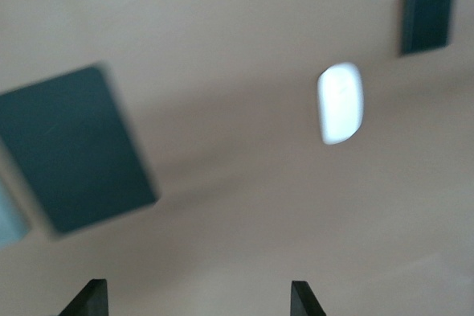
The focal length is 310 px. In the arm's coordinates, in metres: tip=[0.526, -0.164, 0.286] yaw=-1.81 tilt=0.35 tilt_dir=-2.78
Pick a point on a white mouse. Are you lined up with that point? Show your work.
White mouse: pixel (341, 92)
Going straight down, the gripper lands at: (168, 138)
Error right in the image ≈ 0.260 m
Error up in the image ≈ 0.053 m
Image right, in the arm's axes = (cos(yaw), sin(yaw)) = (cos(-1.81), sin(-1.81)) = (-0.237, -0.972)
Image up, in the arm's axes = (-sin(yaw), cos(yaw)) = (0.972, -0.237)
Move = error right × image right + error up × image up = 0.260 × (-0.237, -0.972) + 0.053 × (0.972, -0.237) = (-0.010, -0.265) m
Target = tip + move = (0.526, -0.164) + (-0.010, -0.265) = (0.516, -0.429) m
Distance to move = √((-0.010)² + (-0.265)²) = 0.265 m
Lined up (within 0.02 m)? 0.265 ≥ 0.02, so no
